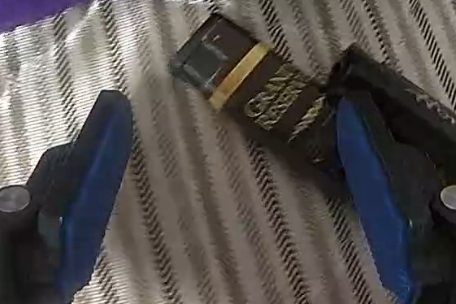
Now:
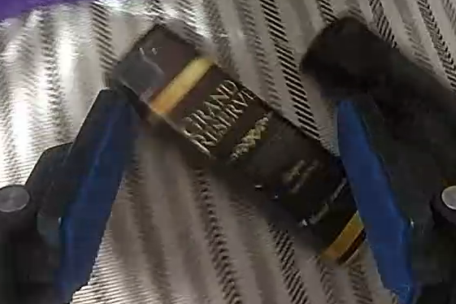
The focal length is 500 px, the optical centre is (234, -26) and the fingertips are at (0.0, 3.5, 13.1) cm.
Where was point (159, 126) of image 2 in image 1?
[223, 108]
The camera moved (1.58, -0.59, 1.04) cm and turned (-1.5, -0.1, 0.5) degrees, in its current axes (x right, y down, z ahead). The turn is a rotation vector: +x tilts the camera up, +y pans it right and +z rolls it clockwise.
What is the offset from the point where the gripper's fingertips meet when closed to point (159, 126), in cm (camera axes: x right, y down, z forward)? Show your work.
Match in image 1: (223, 108)
Lens distortion: small
Without the rotation = (223, 108) rotated by (1.5, 0.1, -0.5) degrees = (225, 94)
Shift in x = 225 - 159 = 66 px
Pixels from centre = 225 - 234 = -9 px
Depth = (focal length * move right - pixels from centre * move ahead) / shift = (500 * 1.58 - (-9) * 1.04) / 66 = (790 - (-9.36)) / 66 = 799.36 / 66 = 12.1 cm
Right of the camera = (x - centre x) * depth / focal length = (159 - 234) * 12.1 / 500 = -1.8 cm
Down from the camera = (y - centre y) * depth / focal length = (126 - (-26)) * 12.1 / 500 = 3.7 cm
Offset = (right, down, depth) - fingertips = (-1.8, 3.7, 12.1) - (0.0, 3.5, 13.1) = (-1.8, 0.2, -1.0) cm
Would the fingertips close on that exact spot? yes
